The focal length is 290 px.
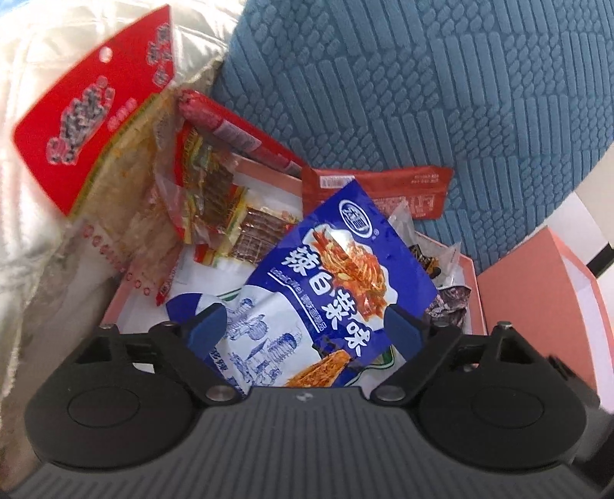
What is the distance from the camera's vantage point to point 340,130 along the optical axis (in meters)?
0.238

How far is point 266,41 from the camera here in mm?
170

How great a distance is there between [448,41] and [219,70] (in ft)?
0.567

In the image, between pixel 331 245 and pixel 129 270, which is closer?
pixel 129 270

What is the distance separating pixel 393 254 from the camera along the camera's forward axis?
217mm

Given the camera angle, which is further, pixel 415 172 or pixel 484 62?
pixel 415 172

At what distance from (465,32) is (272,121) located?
0.176 m

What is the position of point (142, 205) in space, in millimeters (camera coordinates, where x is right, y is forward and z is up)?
(-88, 135, 20)

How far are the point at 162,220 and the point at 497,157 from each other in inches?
10.99

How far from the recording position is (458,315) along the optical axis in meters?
0.235

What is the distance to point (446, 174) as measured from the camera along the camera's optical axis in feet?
0.836

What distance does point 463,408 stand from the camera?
5.0 centimetres

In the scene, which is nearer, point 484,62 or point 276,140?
point 484,62

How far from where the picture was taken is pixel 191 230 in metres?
0.169

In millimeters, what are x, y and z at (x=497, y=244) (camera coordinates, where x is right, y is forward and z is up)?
(217, 284, -1)

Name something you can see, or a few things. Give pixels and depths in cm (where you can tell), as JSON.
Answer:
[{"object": "red sausage stick", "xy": [234, 131], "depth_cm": 18.2}, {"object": "large red-topped snack pack", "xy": [92, 115], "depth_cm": 7.9}, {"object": "pink box", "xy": [471, 277], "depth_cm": 30.1}, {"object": "blue textured cushion", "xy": [403, 85], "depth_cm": 19.5}, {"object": "red pouch", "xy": [384, 188], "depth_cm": 25.2}, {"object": "white quilted cushion", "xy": [14, 185]}]

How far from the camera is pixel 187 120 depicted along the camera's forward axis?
6.21 inches

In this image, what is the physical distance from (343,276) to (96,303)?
0.534ft
